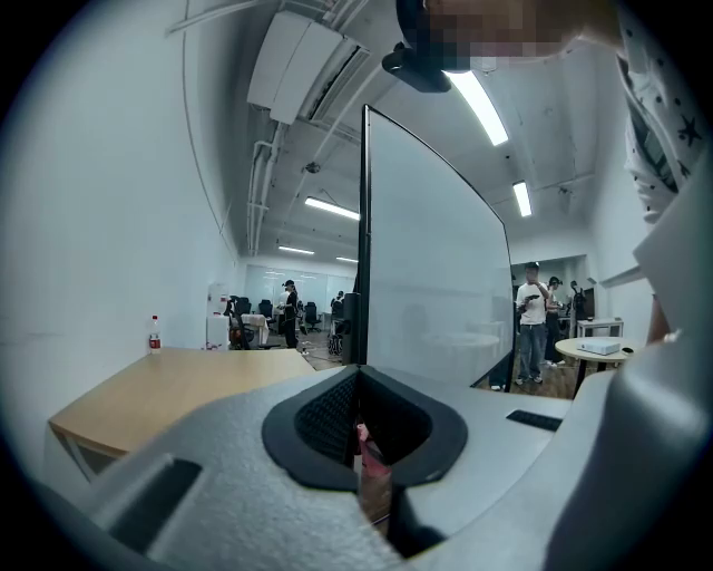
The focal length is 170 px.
The estimated depth of the whiteboard at (435, 258) from the camera is 16.6 in.
The estimated distance from the spot at (461, 311) to the spot at (223, 255) is 139.5 in.
Looking through the camera, the spot at (280, 284) is about 180.5 in away.
The camera sees the spot at (230, 219) at a depth of 101.3 in.
Looking through the camera, the spot at (223, 255) is about 101.8 in away.
From the viewpoint of this photo, the spot at (422, 226) is 16.0 in away.
The spot at (362, 192) has a depth from the camera of 12.6 in.
The z-distance from the camera to the spot at (289, 374) is 31.8 in.
